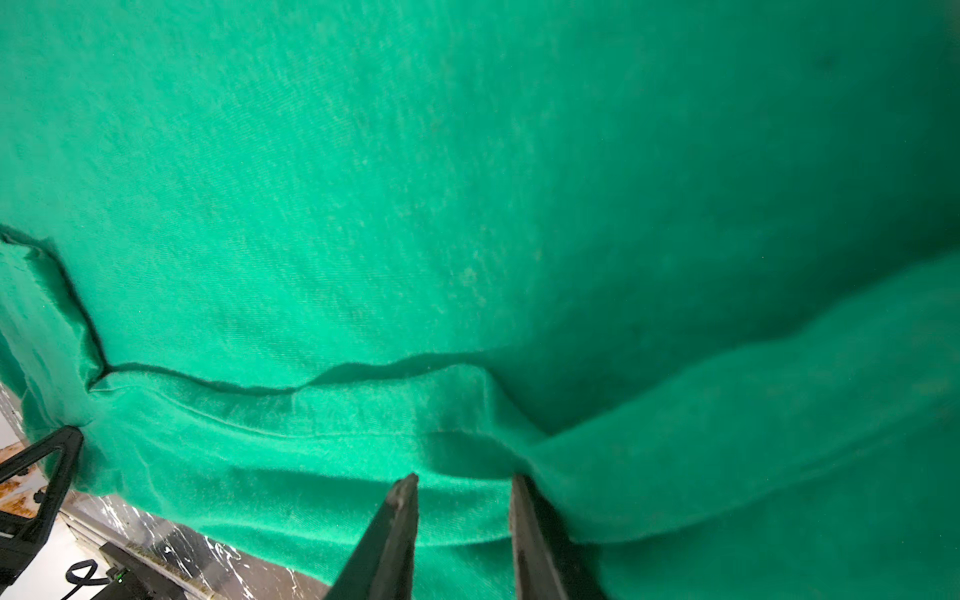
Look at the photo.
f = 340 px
gap fingertips the green cloth at column 465, row 242 (cm): 7
